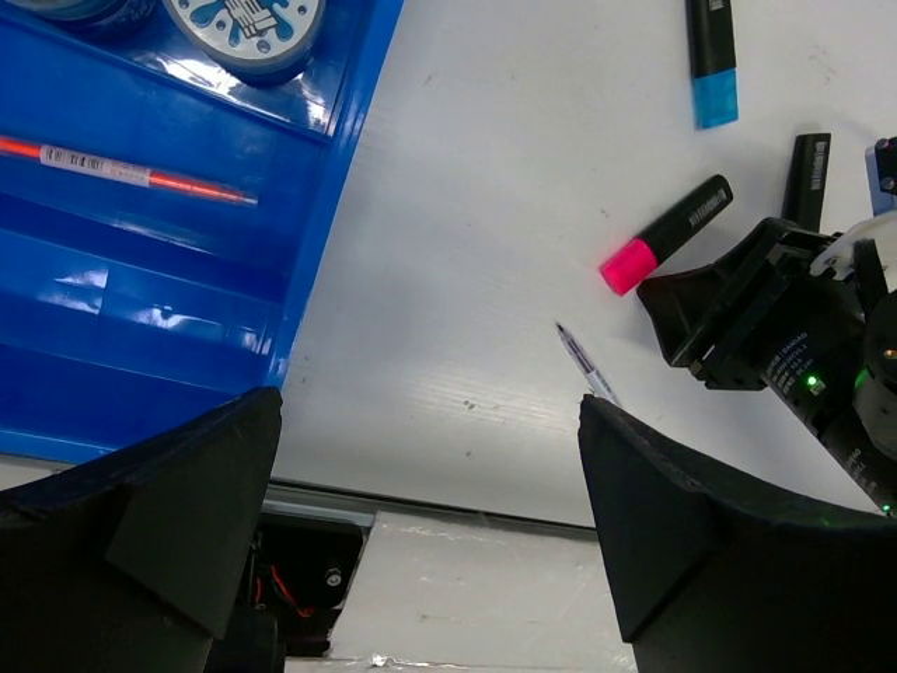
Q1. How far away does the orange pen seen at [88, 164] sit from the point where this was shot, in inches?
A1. Maybe 10.8 inches.

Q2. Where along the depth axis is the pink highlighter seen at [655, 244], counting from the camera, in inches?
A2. It's about 14.5 inches away.

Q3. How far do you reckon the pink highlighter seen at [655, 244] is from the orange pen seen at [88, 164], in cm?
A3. Estimated: 33.4 centimetres.

